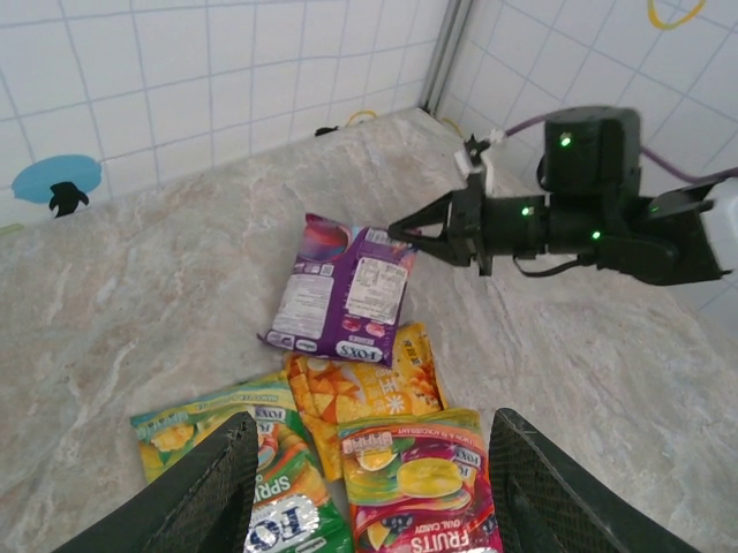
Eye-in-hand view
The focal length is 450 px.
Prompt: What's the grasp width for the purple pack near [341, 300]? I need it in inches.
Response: I'd say 4.5in.

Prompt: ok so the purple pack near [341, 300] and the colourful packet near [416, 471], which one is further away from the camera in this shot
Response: The purple pack is farther.

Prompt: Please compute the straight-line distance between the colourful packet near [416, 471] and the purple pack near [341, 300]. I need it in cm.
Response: My estimate is 16.7cm.

